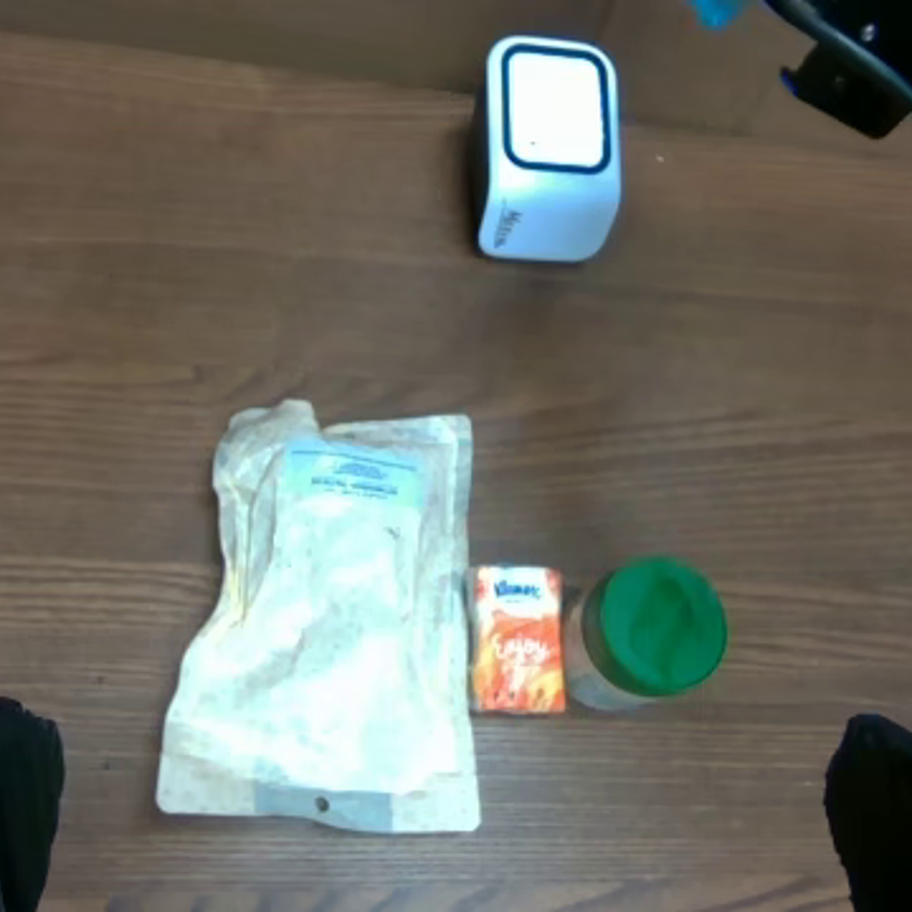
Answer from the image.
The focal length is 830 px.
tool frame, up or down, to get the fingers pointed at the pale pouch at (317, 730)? down
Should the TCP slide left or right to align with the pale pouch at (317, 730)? left
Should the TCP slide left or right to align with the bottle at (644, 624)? right
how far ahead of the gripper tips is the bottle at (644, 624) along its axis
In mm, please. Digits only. 248
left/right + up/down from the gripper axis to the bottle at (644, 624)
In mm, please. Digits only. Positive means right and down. 100, 172
